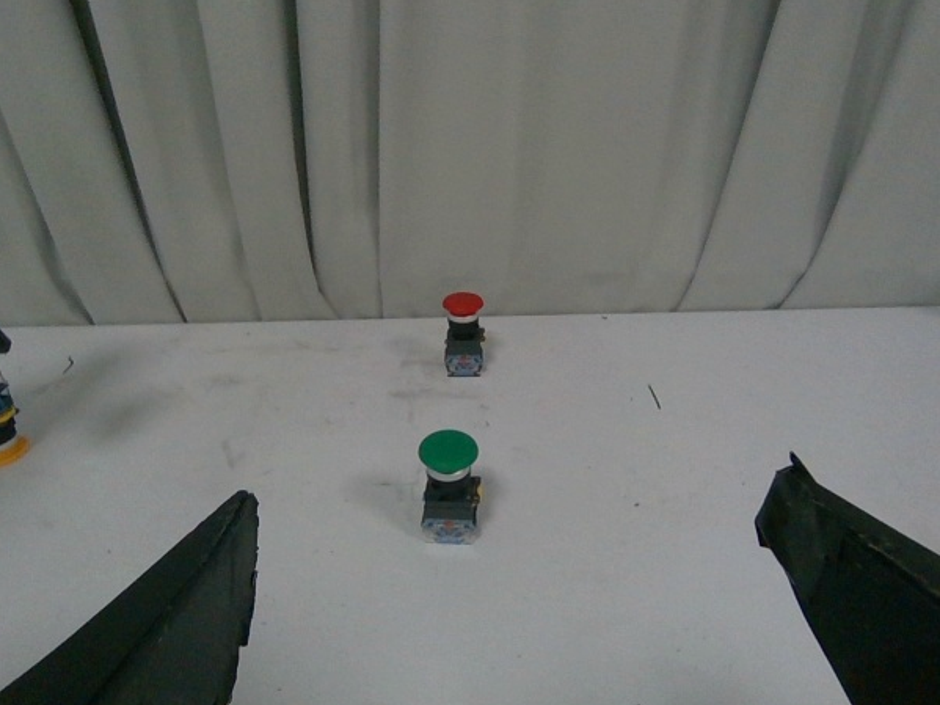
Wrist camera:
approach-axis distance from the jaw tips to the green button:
234 mm.
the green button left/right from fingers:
4 mm to the left.
